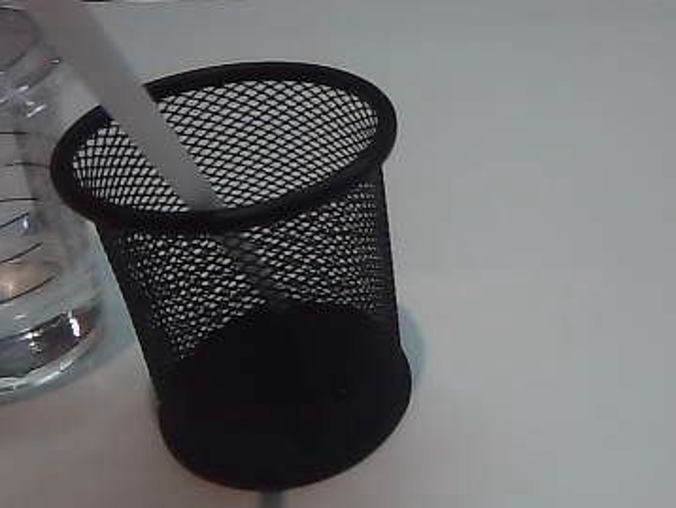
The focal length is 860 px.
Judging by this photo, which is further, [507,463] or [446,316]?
[446,316]

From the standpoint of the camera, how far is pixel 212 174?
0.889ft

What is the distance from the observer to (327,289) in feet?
0.758

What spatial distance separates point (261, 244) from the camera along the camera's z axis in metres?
0.211

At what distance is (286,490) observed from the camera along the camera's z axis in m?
0.257

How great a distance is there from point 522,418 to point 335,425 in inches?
2.37

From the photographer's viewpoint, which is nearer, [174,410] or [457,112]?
[174,410]

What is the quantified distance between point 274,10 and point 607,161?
0.941ft

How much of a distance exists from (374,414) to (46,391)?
118 millimetres

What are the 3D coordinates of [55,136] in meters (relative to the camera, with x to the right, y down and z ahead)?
(-0.083, -0.034, 0.269)

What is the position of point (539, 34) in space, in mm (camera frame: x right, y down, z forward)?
(122, -133, 519)

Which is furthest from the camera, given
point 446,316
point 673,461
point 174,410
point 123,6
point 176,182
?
point 123,6

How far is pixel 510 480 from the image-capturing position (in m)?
0.249

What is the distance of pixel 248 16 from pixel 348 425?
39.2 cm

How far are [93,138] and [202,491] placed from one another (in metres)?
0.107

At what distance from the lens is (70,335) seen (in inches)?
12.08

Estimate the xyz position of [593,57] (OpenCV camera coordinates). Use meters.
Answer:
(0.146, -0.112, 0.484)

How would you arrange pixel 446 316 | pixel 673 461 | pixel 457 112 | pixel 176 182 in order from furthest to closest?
1. pixel 457 112
2. pixel 446 316
3. pixel 673 461
4. pixel 176 182

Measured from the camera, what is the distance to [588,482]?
0.801 feet

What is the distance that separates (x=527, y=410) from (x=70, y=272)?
0.517ft

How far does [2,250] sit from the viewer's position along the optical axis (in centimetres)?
27.5

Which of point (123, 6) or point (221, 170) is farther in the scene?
point (123, 6)

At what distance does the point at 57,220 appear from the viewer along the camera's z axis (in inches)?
11.17
